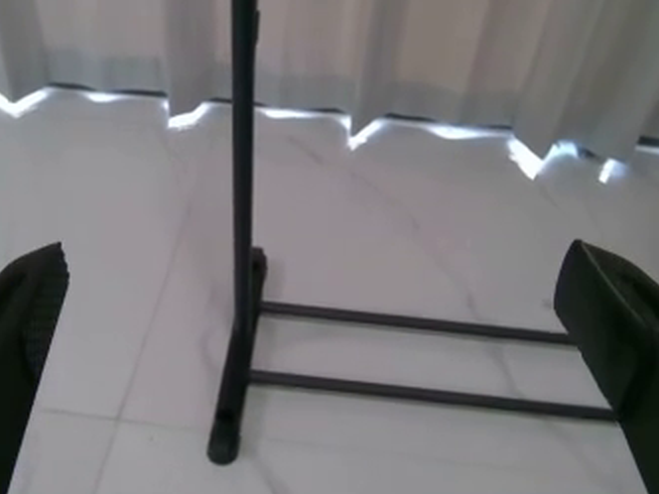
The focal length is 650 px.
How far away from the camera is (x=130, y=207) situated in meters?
1.207

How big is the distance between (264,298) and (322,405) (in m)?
0.231

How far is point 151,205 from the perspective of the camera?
4.005 feet

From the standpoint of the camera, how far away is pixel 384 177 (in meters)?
1.380

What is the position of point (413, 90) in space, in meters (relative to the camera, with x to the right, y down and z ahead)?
(0.189, -0.354, 1.503)

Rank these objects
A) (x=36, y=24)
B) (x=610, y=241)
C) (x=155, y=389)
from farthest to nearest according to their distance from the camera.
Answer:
(x=36, y=24)
(x=610, y=241)
(x=155, y=389)

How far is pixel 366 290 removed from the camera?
43.33 inches

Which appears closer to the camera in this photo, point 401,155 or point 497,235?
point 497,235

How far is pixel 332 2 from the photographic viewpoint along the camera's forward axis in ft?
4.516

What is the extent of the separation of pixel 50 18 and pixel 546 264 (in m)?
1.178

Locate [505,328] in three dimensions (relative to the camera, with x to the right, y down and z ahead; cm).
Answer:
(28.0, 13.2, 105.9)

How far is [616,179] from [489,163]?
0.273 meters

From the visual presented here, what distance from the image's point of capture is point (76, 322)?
3.168 feet

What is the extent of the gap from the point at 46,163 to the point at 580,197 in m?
1.111

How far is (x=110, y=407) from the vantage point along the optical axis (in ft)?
2.810

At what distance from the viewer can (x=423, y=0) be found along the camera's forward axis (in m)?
1.374

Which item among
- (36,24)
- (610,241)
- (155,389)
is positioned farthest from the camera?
(36,24)

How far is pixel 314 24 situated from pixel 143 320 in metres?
0.772

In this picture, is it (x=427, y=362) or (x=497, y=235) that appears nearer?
(x=427, y=362)

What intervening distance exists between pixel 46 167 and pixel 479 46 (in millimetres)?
942

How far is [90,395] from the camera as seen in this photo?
2.843ft

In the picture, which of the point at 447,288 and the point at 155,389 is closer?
the point at 155,389

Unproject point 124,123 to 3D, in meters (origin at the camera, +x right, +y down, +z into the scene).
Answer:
(-0.469, -0.282, 1.443)
